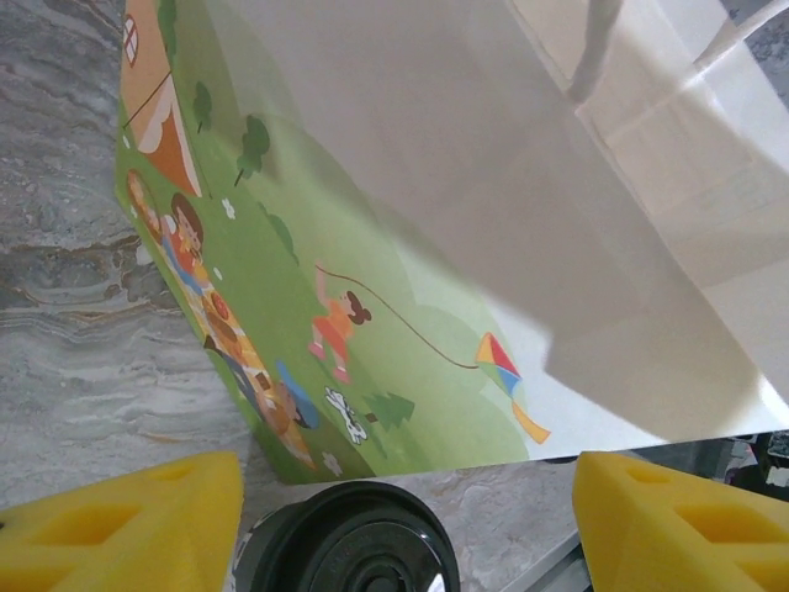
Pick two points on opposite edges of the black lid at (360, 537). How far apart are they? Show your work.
Physical size ≈ 7.3 cm
Endpoints: (270, 537), (446, 537)
Size in the image = 446 − 270 = 176 px
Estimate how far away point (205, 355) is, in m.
0.293
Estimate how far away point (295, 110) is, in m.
0.133
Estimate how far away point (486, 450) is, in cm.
13.9
